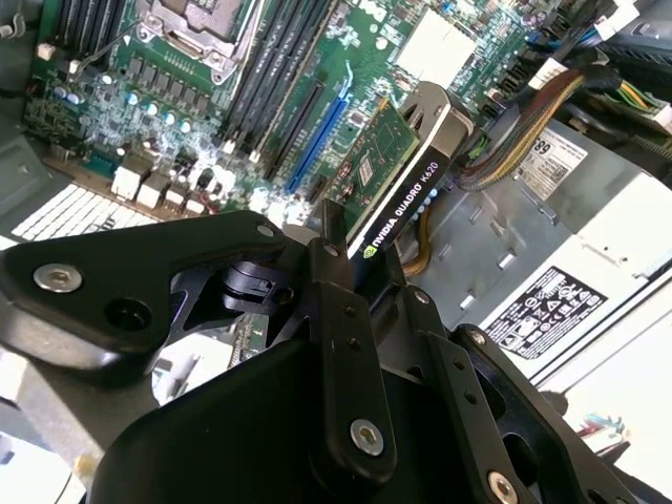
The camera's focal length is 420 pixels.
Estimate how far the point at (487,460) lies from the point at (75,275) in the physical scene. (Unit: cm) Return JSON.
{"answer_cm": 7.5}
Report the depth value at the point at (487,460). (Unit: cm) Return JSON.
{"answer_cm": 6.9}
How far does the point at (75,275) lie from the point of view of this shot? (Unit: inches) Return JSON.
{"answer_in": 2.7}
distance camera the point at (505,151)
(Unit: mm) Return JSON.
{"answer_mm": 267}
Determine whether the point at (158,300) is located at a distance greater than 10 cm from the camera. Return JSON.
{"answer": false}
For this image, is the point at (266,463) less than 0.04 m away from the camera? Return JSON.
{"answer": false}
